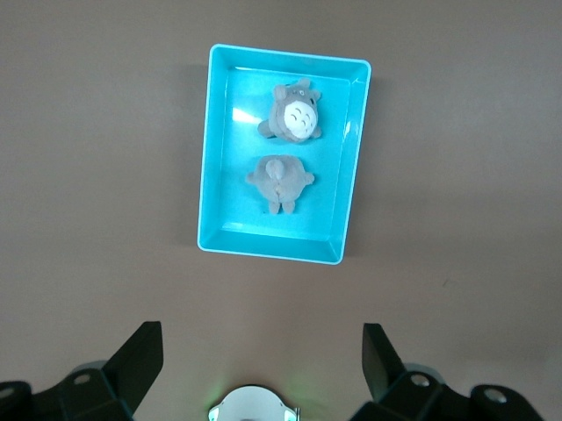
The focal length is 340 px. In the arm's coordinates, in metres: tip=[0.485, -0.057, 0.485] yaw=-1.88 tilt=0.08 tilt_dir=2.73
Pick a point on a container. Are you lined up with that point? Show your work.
Container: at (206, 158)
Going straight down, the gripper lands at: (280, 206)
Gap right in the picture ≈ -0.116 m
Gap up in the picture ≈ 0.089 m
Picture right, in the arm's axes = (cos(yaw), sin(yaw)) = (cos(-1.88), sin(-1.88)) = (-0.304, -0.953)
Picture up, in the arm's axes = (-sin(yaw), cos(yaw)) = (0.953, -0.304)
Move = gap right · picture right + gap up · picture up = -0.116 · (-0.304, -0.953) + 0.089 · (0.953, -0.304) = (0.120, 0.083) m
Goal = tip + move = (0.485, -0.057) + (0.120, 0.083) = (0.605, 0.026) m
Length of the move = √(0.120² + 0.083²) = 0.146 m
Lined up (within 0.02 m)? 0.146 ≥ 0.02, so no
